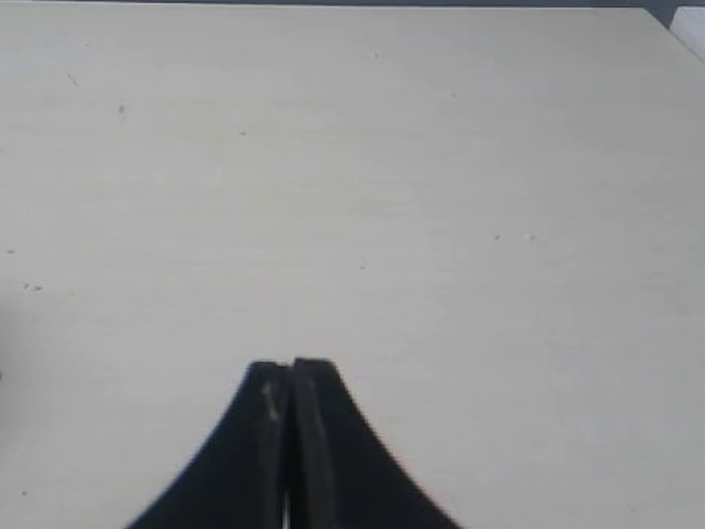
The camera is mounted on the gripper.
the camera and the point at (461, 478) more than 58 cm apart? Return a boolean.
False

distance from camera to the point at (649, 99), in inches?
21.5 in, roughly.

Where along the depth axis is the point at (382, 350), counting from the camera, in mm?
Somewhere near 347 mm.

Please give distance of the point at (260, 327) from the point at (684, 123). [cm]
Roughly 34.2 cm.

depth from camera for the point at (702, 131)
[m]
Estimated at 0.518 m.

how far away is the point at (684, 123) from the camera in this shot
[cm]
Roughly 52.3 cm from the viewpoint.

